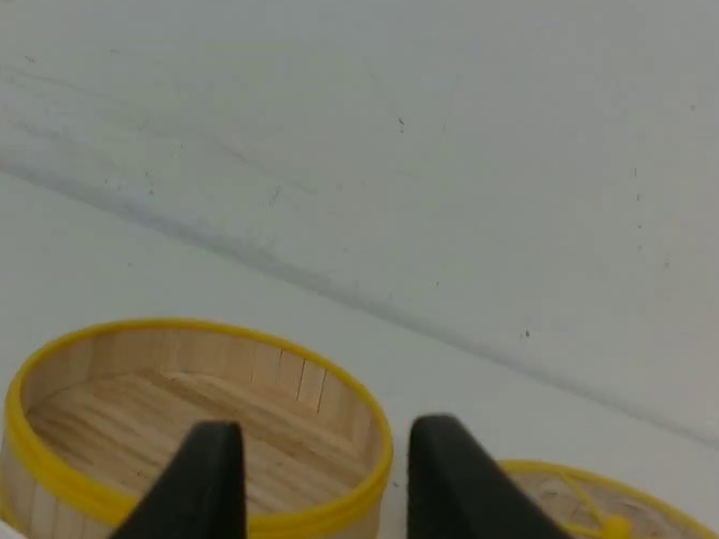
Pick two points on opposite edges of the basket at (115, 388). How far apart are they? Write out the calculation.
Actual size ≈ 20.6 cm
Edge pixels: (4, 414), (382, 495)
Apparent size = √((382 − 4)² + (495 − 414)²) = 387 px
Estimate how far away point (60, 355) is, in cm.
60.5
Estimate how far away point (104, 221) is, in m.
1.017
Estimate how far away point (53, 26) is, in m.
1.040
